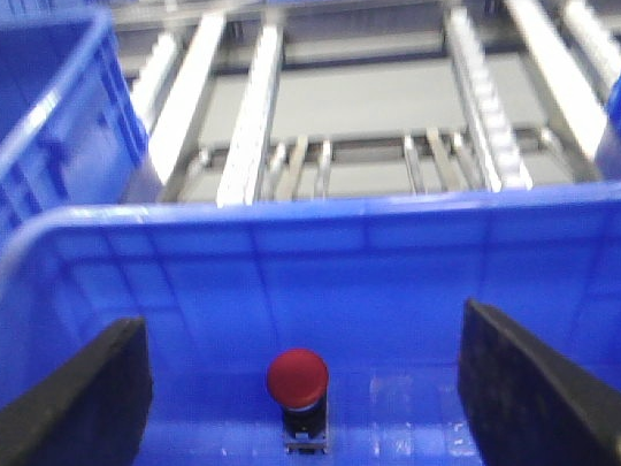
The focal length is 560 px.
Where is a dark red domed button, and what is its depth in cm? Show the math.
Location: (299, 372)
Endpoints: (267, 379), (328, 379)
Size in the image = 328 - 267 = 61 px
Physical size ~ 3.7 cm
Depth = focal length * physical size / size in the image = 560 * 3.7 / 61 = 34.0 cm
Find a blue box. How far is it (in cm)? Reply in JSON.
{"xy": [36, 130], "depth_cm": 45.2}
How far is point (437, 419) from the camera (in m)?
0.40
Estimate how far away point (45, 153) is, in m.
0.47
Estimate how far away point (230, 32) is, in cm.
97.1
